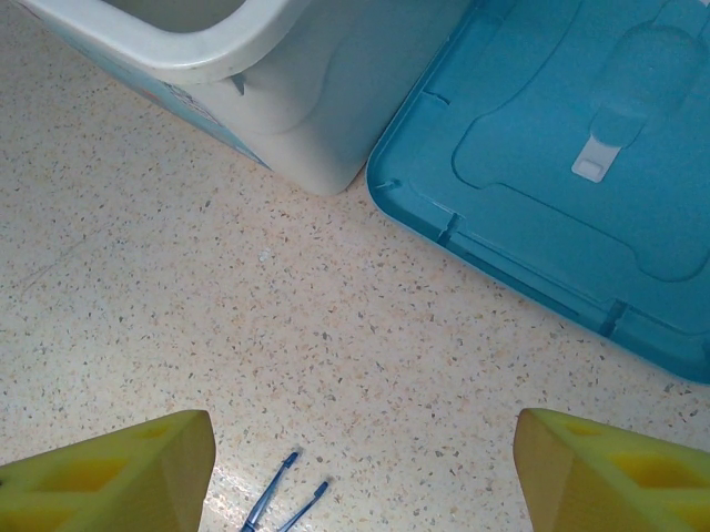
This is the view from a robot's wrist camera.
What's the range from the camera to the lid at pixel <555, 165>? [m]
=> 0.269 metres
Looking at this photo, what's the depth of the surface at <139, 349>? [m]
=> 0.304 metres
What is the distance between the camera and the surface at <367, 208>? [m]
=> 0.294 metres
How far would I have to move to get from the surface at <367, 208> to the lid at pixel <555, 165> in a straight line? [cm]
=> 12.1 centimetres
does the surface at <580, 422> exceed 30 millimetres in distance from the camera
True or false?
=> true
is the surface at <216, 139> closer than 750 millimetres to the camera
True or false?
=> true
